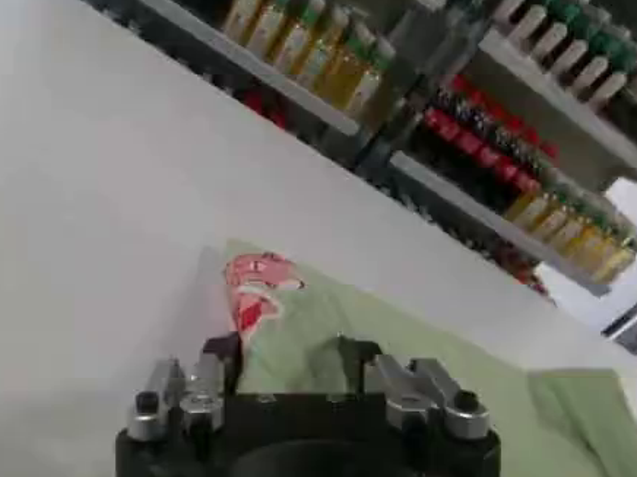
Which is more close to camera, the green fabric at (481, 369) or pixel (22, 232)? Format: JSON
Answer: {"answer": "pixel (22, 232)"}
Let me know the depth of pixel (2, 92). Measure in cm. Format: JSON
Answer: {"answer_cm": 26.5}
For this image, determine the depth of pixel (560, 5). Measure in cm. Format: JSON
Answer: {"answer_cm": 126.5}
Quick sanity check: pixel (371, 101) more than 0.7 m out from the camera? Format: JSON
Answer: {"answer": true}
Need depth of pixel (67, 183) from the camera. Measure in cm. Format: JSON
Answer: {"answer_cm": 24.1}
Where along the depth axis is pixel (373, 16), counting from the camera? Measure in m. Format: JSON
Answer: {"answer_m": 1.450}
